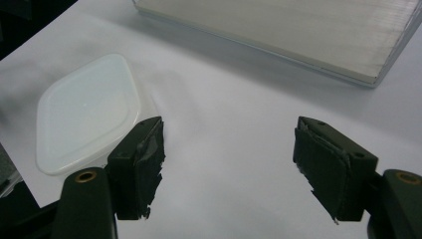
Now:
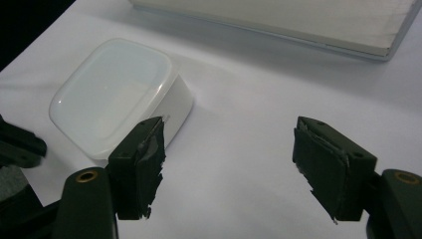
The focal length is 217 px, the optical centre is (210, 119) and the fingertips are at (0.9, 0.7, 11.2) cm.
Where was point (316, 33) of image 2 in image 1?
[312, 57]
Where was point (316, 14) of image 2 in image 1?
[314, 39]
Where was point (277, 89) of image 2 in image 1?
[274, 104]
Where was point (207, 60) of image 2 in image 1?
[210, 72]
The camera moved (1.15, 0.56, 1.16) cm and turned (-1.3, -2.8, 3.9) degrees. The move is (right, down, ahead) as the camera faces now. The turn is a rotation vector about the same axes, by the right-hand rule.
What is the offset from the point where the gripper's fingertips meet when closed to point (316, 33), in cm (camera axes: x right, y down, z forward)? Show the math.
Match in image 1: (312, 57)
Lens distortion: small
With the camera's turn undone = (312, 57) rotated by (1.3, 2.8, -3.9) degrees = (321, 43)
Shift in y = 43 - 33 = 10 px
Pixels from centre = 43 - 119 = -76 px
Depth = (focal length · move down - pixels from centre · move ahead) / shift = (217 · 0.56 - (-76) · 1.16) / 10 = (121.52 - (-88.16)) / 10 = 209.68 / 10 = 21.0 cm
Right of the camera = (x - centre x) · depth / focal length = (316 - 210) · 21.0 / 217 = 10.3 cm
Down from the camera = (y - centre y) · depth / focal length = (33 - 119) · 21.0 / 217 = -8.3 cm
Offset = (right, down, depth) - fingertips = (10.3, -8.3, 21.0) - (0.9, 0.7, 11.2) = (9.4, -9.0, 9.8) cm
Is that point where the fingertips would close? no
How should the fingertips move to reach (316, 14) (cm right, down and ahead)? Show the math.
Match in image 1: (314, 39)
Lens distortion: small
With the camera's turn undone = (314, 39) rotated by (1.3, 2.8, -3.9) degrees = (322, 24)
Shift in y = 24 - 14 = 10 px
Pixels from centre = 24 - 119 = -95 px
Depth = (focal length · move down - pixels from centre · move ahead) / shift = (217 · 0.56 - (-95) · 1.16) / 10 = (121.52 - (-110.2)) / 10 = 231.72 / 10 = 23.2 cm
Right of the camera ≈ 11.5 cm
Down from the camera ≈ -11.3 cm
Offset = (right, down, depth) - fingertips = (11.5, -11.3, 23.2) - (0.9, 0.7, 11.2) = (10.6, -12.0, 12.0) cm
Is that point where the fingertips would close? no
